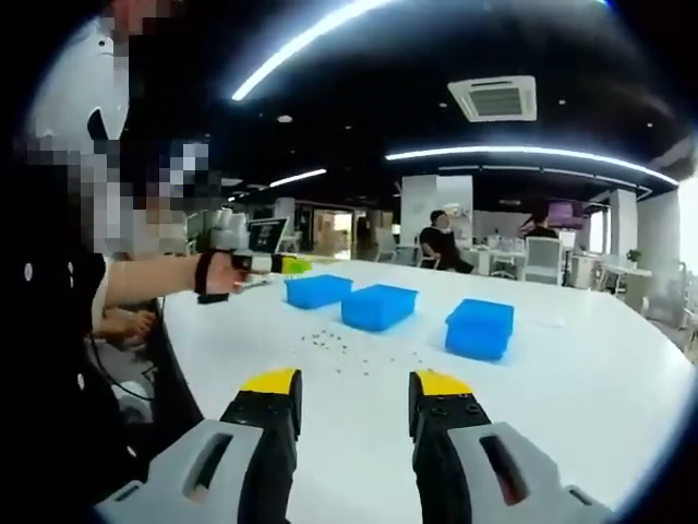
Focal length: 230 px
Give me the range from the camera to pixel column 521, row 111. 64.6 inches
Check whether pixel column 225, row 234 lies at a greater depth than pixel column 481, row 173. nope
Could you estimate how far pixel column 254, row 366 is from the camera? 11.5 inches
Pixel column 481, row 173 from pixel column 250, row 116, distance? 180.7 inches
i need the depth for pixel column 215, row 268 12.9 inches
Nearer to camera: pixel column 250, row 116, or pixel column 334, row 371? pixel column 334, row 371
